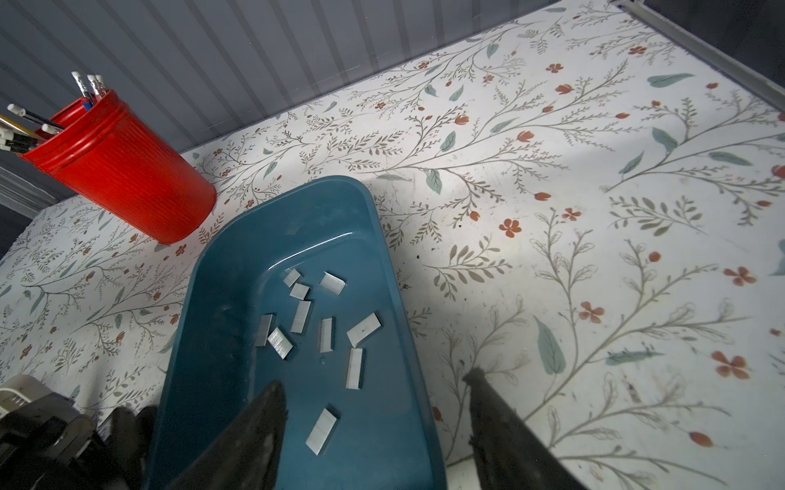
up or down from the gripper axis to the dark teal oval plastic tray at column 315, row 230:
down
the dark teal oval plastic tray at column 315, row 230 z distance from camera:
27.4 centimetres
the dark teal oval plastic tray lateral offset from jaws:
left by 6.0 centimetres
